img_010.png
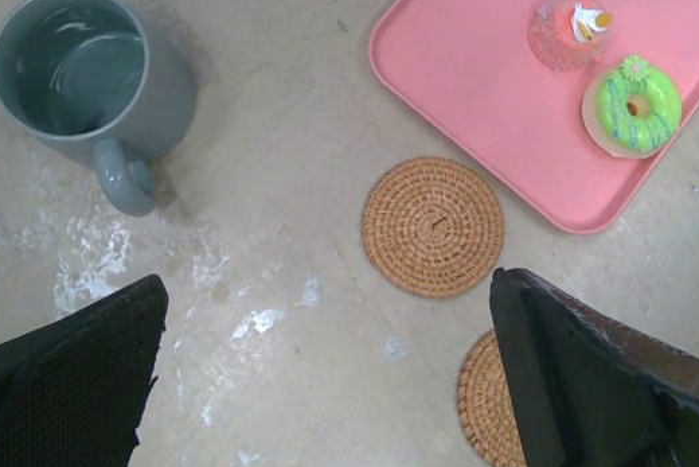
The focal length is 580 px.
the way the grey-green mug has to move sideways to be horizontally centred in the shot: right.
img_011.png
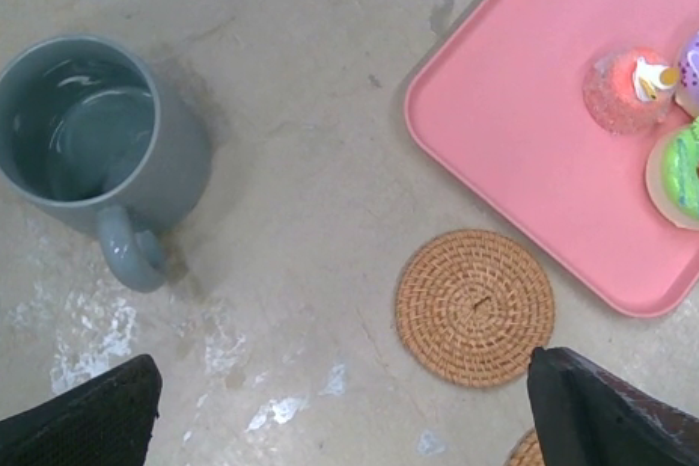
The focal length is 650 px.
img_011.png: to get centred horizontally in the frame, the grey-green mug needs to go right.
